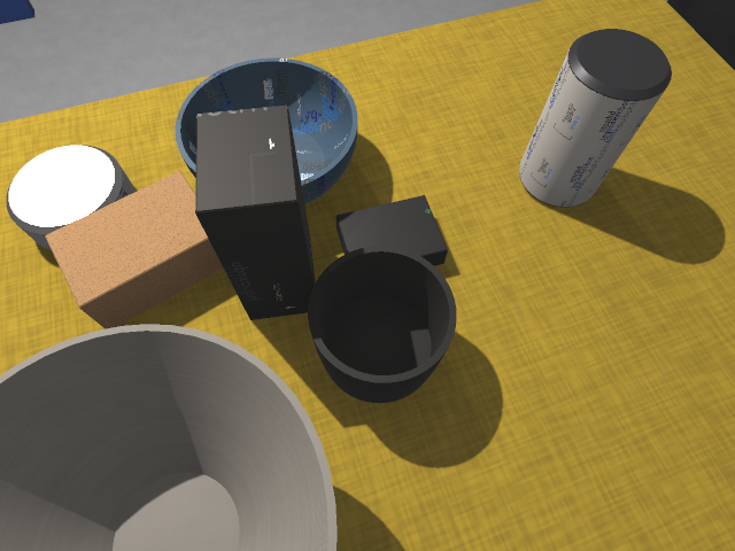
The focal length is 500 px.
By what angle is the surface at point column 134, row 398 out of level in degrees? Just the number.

58

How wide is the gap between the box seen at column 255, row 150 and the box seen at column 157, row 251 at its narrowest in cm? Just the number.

1.0

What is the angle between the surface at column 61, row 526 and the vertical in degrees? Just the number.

32

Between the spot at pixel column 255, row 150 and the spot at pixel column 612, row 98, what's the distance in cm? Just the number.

22.2

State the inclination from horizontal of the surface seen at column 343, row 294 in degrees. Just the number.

86

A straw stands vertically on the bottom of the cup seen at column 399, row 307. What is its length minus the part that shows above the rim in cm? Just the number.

6.0

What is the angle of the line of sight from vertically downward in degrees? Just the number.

28

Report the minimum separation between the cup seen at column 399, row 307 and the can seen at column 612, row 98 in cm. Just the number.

13.9

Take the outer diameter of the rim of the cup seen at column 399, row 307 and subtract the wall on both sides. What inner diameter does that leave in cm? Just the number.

8.1

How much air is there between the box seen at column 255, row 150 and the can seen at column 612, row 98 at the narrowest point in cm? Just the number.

18.4

